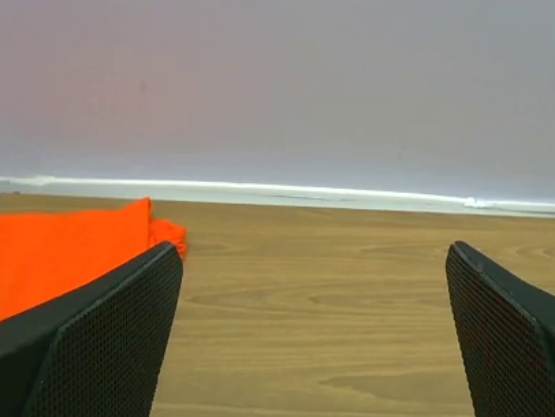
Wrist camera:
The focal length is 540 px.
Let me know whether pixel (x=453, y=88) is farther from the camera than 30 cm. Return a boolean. true
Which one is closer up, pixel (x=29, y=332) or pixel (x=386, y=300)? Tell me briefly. Out of pixel (x=29, y=332) and pixel (x=386, y=300), closest to the camera is pixel (x=29, y=332).
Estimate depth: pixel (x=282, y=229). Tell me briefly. From where the picture was taken, pixel (x=282, y=229) is about 62.4 cm away.
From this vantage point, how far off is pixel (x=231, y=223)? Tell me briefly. The estimated depth of pixel (x=231, y=223) from the camera is 62.6 cm.
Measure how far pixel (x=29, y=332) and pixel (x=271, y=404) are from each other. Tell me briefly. Between pixel (x=29, y=332) and pixel (x=271, y=404), the distance is 40.6 cm.
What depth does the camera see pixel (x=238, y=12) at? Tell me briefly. Pixel (x=238, y=12) sits 53.8 cm from the camera.
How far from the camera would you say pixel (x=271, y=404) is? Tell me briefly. In camera coordinates, pixel (x=271, y=404) has a depth of 46.8 cm.
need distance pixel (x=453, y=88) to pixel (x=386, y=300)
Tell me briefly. The Euclidean distance from pixel (x=453, y=88) to pixel (x=386, y=300) measures 24.8 cm.
